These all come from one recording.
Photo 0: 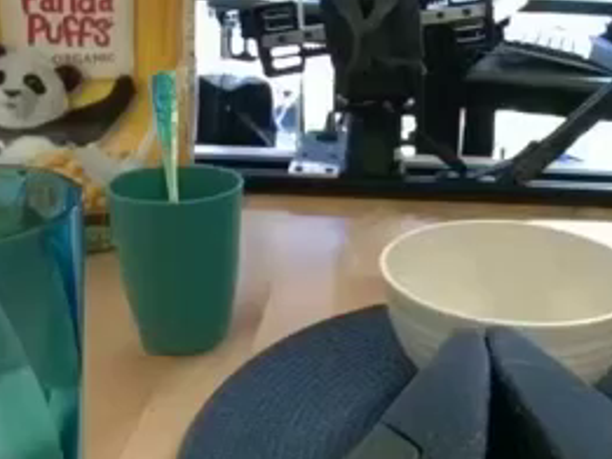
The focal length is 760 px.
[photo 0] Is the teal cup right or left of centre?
left

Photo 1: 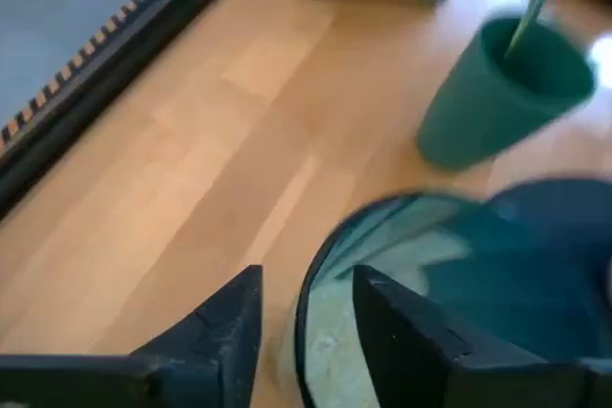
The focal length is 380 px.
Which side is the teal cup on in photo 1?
right

